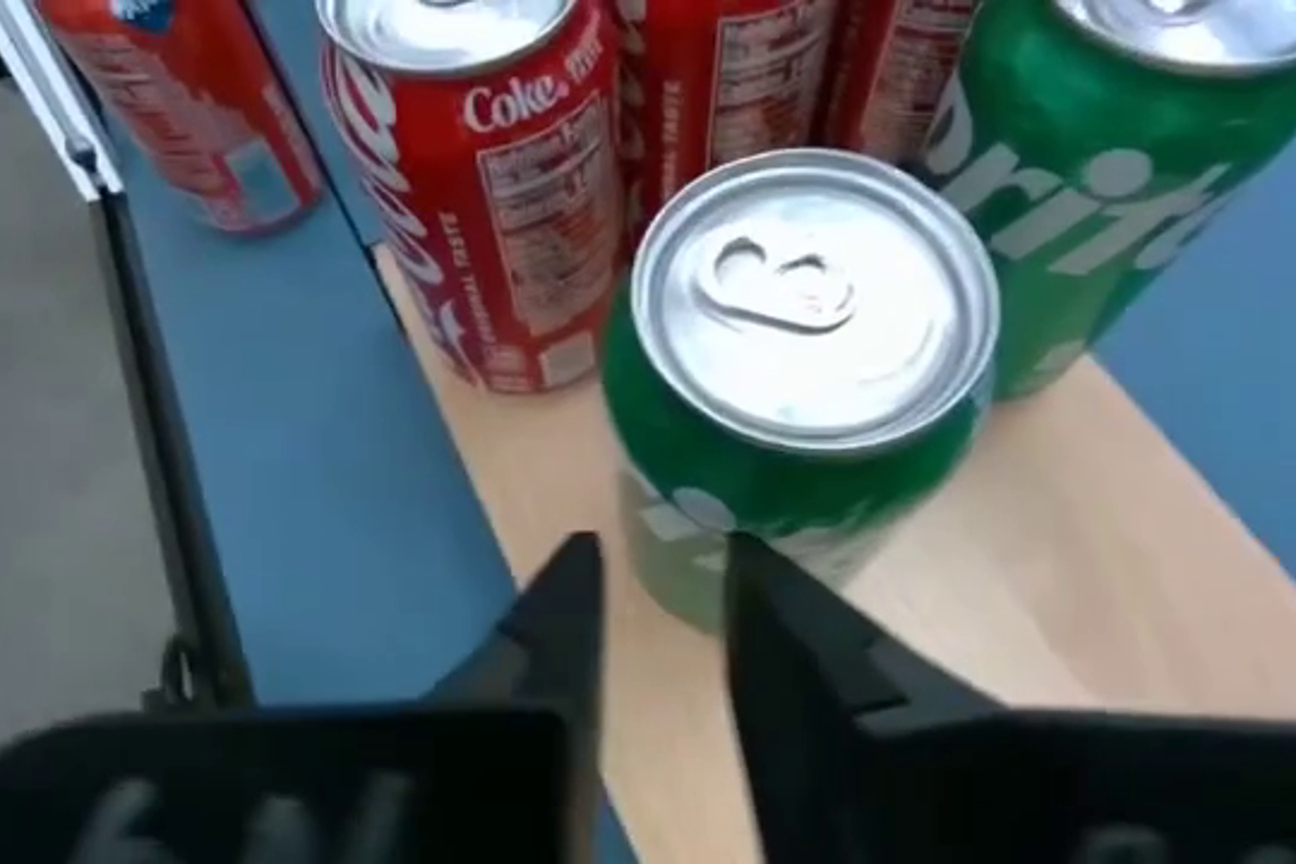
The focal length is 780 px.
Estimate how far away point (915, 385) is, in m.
0.113
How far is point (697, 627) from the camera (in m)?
0.214
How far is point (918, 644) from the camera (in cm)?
21.4
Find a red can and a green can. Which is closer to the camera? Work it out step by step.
Red can: at (169, 56), depth: about 26.1 cm
Green can: at (798, 344), depth: about 11.5 cm
Comparison: 11.5 < 26.1
Answer: green can
